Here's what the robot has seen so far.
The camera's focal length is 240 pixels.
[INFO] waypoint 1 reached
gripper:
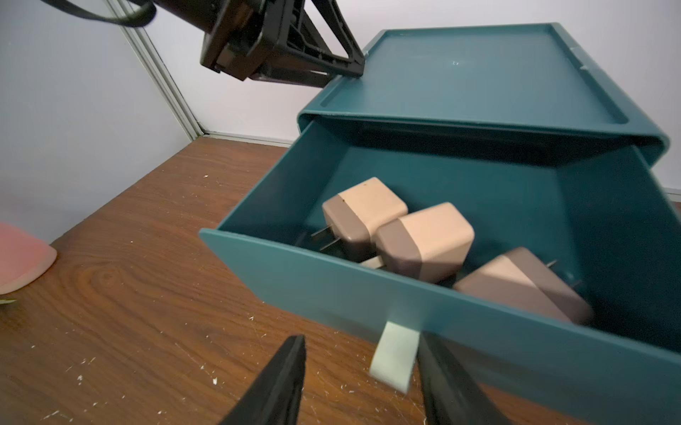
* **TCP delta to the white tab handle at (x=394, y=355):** Right: 0.018 metres, down: 0.004 metres, forward: 0.000 metres
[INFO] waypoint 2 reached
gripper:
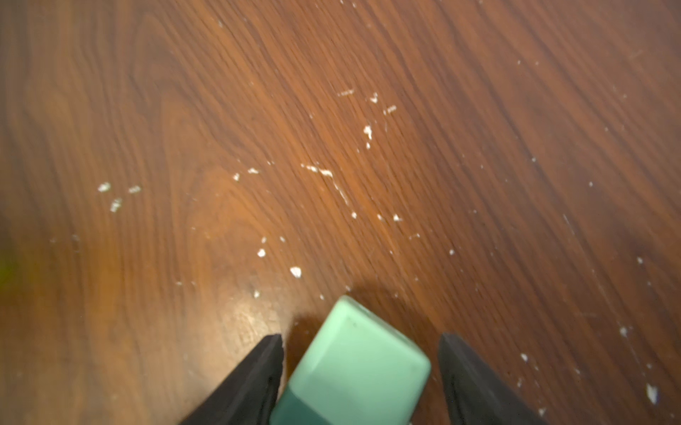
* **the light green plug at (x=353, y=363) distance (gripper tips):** 0.016 metres
